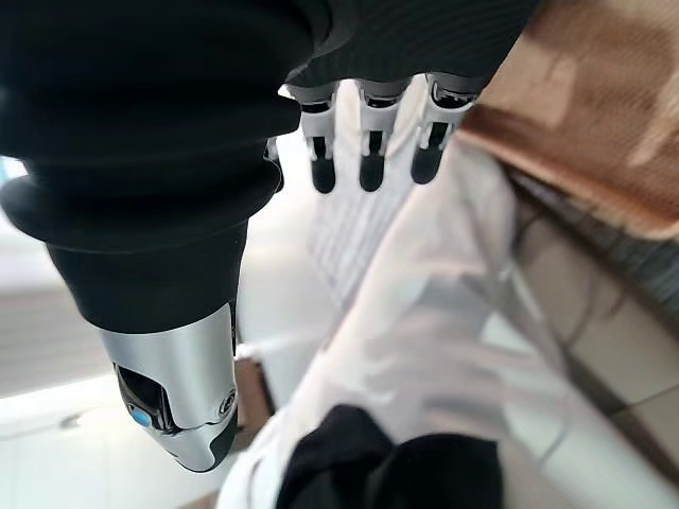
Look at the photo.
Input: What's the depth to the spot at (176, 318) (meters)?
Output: 0.061
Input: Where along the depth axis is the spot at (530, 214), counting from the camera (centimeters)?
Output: 46.7
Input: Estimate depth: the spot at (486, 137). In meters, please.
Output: 0.530
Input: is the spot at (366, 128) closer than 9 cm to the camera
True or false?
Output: false
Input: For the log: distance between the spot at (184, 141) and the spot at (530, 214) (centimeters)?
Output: 52.1
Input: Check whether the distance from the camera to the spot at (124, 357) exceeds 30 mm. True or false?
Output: true
